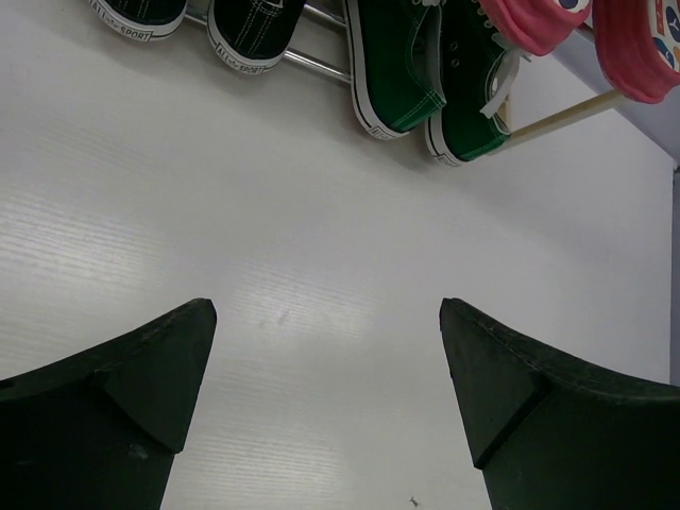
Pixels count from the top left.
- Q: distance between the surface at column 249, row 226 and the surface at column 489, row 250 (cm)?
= 29.9
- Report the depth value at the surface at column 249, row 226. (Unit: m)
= 0.357
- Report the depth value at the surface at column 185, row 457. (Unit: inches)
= 12.3
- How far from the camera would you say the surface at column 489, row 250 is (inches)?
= 19.9
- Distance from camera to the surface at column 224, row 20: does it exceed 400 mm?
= No
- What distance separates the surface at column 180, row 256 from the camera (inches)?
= 12.8
